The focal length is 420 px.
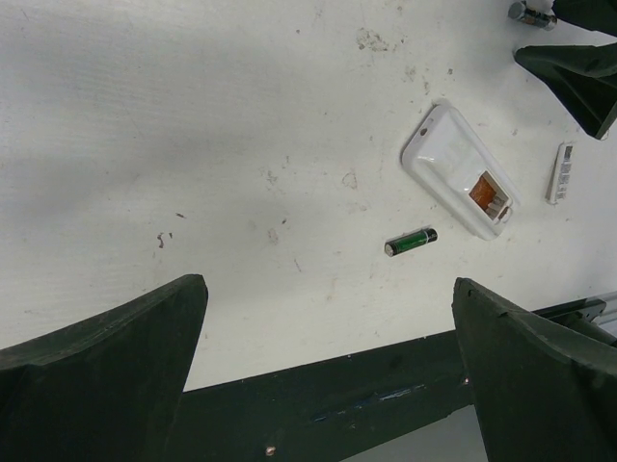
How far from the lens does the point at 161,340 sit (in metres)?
0.12

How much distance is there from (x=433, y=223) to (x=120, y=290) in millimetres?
217

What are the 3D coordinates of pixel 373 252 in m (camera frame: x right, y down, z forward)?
(0.047, 0.016, 0.298)

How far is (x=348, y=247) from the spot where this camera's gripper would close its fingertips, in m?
0.14

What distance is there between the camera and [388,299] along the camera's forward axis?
329 millimetres

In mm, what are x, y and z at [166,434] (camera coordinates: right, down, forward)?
(-40, 58, 121)

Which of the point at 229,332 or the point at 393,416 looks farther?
the point at 393,416

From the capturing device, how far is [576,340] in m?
0.08

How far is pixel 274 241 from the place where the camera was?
253 millimetres

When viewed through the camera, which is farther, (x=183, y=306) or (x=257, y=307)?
(x=257, y=307)

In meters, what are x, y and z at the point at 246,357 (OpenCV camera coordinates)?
(-0.041, 0.085, 0.282)

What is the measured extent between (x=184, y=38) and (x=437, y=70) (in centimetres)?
15.2

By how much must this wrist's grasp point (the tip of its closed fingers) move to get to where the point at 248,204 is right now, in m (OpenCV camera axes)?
(-0.040, -0.033, 0.085)

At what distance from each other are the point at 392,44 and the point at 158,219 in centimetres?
15.9

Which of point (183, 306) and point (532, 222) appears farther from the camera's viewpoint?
point (532, 222)

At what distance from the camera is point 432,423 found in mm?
461

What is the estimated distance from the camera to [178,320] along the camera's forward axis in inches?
5.11

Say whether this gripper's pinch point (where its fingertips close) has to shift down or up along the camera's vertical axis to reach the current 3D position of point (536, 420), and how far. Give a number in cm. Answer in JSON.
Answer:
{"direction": "down", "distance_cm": 2.0}

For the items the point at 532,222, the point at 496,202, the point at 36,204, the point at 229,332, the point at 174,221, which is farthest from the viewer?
the point at 532,222

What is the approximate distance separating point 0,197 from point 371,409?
0.33 metres

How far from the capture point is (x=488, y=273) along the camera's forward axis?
38.6 centimetres

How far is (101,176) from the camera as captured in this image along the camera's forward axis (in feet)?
0.64

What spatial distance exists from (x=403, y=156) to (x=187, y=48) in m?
0.14

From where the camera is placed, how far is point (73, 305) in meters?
0.21

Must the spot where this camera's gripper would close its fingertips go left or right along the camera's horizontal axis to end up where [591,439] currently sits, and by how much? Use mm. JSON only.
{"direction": "right", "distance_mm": 38}

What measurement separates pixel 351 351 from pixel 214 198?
7.08 inches

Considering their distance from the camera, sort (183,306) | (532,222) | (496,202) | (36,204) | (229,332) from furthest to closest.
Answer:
(532,222) → (496,202) → (229,332) → (36,204) → (183,306)
